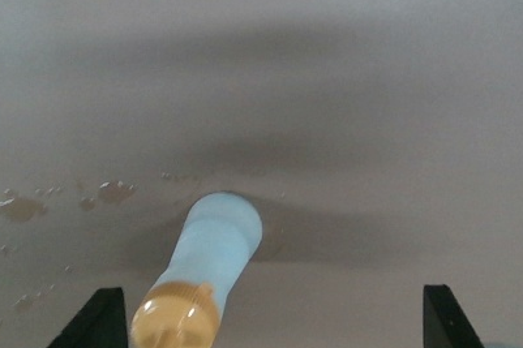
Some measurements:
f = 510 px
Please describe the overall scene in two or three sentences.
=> A pale blue, bottle-like object with a yellowish-orange cap is seen near the bottom of the view against a plain grey surface. Several droplets or small wet spots are scattered on the surface to the left, and soft shadows fall across it. Two dark gripper fingers are partly visible at the lower edge.
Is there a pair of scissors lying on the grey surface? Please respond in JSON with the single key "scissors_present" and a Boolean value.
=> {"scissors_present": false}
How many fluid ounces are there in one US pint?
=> 16 US fluid ounces
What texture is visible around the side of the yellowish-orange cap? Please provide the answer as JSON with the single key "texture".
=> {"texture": "ridged"}
Quick sanity check: is the bottle near 202,278 closer than 13 cm to the end effector tips? Write 1 for yes and 0 for no.
=> 0
